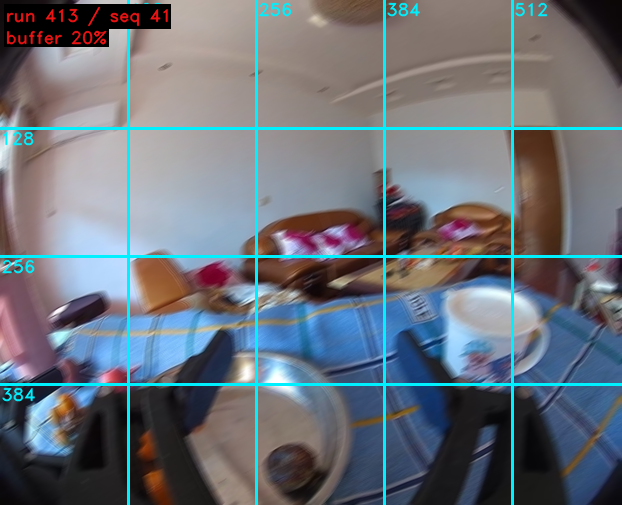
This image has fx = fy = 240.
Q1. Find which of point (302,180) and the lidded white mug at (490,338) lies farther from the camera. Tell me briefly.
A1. Looks like point (302,180).

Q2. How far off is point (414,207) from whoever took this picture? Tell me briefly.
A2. Point (414,207) sits about 11.9 feet away.

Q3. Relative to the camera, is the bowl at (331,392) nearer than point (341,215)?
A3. yes

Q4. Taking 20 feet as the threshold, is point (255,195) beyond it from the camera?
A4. no

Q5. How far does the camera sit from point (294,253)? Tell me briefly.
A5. Around 7.8 feet.

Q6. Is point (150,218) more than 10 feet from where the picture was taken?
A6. no

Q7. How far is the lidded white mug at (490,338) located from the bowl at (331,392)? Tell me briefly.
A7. It's about 0.5 feet.

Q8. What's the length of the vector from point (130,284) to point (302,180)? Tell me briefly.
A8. roughly 8.3 feet

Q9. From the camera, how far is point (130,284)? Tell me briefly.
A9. 6.1 feet.

